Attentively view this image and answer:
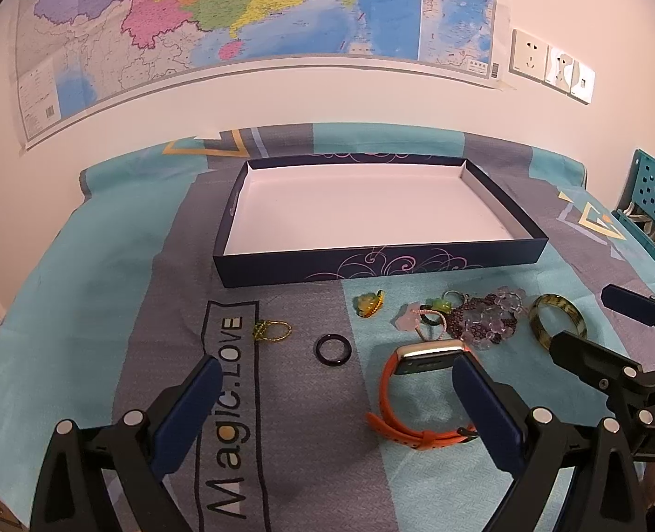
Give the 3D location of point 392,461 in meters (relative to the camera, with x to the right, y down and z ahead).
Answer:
(0.033, 0.101, 0.120)

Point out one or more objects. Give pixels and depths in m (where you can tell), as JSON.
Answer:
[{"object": "orange watch", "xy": [420, 394], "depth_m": 0.149}, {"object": "yellow-green charm", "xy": [368, 303], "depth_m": 0.194}, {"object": "bead necklace", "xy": [486, 320]}, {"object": "empty dark blue box", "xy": [381, 269], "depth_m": 0.214}, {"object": "gold knot ring", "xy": [271, 331]}, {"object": "mottled bangle", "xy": [558, 317]}]

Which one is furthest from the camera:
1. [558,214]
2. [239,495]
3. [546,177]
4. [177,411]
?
[546,177]

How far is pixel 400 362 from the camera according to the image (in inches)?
5.81

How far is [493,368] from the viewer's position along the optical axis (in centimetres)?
15.7

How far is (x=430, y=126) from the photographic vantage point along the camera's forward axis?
1.347 feet

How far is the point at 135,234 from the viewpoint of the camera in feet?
0.880

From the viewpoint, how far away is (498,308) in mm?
189

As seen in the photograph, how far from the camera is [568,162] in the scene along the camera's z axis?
16.92 inches

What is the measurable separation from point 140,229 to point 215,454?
0.259 m

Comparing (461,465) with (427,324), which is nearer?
(461,465)

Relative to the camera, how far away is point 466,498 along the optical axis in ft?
0.323

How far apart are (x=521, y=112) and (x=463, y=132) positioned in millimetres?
143

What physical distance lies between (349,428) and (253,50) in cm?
44.8

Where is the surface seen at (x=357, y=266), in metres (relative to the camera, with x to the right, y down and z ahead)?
(0.022, 0.000, 0.209)

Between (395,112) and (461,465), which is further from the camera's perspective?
(395,112)

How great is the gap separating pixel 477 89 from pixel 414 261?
0.379 m

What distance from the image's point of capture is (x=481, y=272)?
223 mm
